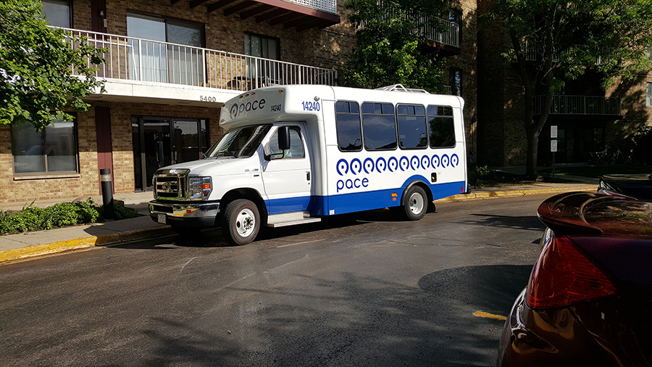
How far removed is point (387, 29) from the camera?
1708cm

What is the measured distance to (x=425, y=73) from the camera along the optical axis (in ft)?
55.1

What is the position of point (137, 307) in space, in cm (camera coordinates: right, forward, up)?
(-197, 491, -130)

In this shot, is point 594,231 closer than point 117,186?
Yes

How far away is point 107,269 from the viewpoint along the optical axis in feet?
22.0

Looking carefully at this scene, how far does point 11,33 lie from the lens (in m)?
8.50

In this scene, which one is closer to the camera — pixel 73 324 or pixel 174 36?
pixel 73 324

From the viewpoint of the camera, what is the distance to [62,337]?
4137 mm

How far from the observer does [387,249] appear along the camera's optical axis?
7.36 meters

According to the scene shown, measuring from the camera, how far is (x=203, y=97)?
1512cm

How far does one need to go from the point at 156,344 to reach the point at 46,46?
25.4 feet

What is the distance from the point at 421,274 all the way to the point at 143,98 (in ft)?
37.6

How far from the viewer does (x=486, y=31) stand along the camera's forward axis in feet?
93.8

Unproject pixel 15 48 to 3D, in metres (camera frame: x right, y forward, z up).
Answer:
(-5.64, 8.54, 2.44)

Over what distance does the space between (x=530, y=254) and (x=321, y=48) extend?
1472 cm

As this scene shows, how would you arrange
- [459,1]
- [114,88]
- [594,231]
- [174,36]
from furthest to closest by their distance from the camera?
1. [459,1]
2. [174,36]
3. [114,88]
4. [594,231]

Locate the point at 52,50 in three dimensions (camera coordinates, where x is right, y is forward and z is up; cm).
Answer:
(-524, 901, 255)

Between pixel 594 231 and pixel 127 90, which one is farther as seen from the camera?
pixel 127 90

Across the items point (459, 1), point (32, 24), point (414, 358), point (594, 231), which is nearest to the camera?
point (594, 231)

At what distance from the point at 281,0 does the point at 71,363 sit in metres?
15.6

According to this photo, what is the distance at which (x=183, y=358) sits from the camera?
142 inches

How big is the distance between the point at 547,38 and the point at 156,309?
20093 mm

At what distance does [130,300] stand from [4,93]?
5.68m
